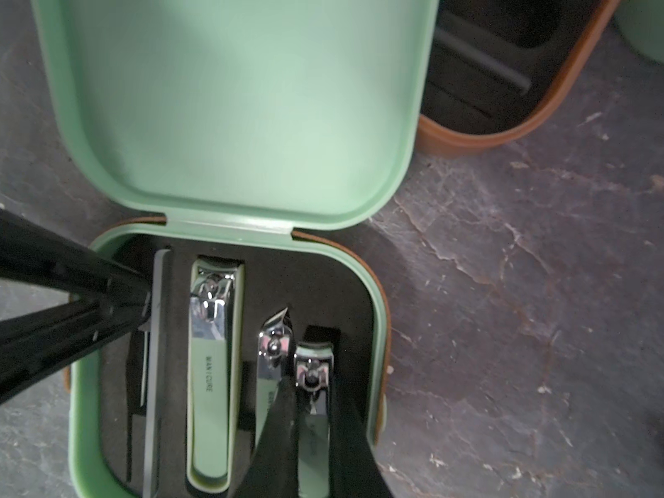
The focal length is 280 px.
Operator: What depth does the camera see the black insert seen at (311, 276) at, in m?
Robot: Approximately 0.098 m.
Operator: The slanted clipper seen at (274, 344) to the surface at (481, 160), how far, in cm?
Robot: Approximately 9.7 cm.
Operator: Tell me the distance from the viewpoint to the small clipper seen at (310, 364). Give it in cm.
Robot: Approximately 9.6 cm.
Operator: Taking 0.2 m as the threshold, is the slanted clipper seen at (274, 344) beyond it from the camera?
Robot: Nope.
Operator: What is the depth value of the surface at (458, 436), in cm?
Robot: Approximately 11.6 cm.
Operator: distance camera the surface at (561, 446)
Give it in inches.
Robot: Approximately 4.6 in.
